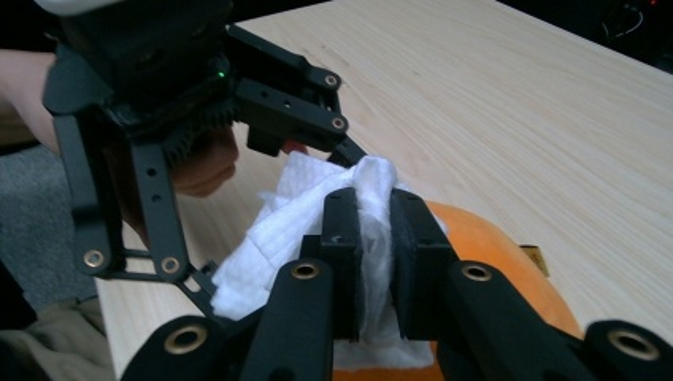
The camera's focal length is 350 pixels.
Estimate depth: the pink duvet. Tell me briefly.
I don't see a pink duvet.
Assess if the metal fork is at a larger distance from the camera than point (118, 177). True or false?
No metal fork in view, so I can't say.
How far away does the crumpled white wipe sit from the point where this was shot? Tell me briefly.
Around 95 millimeters.
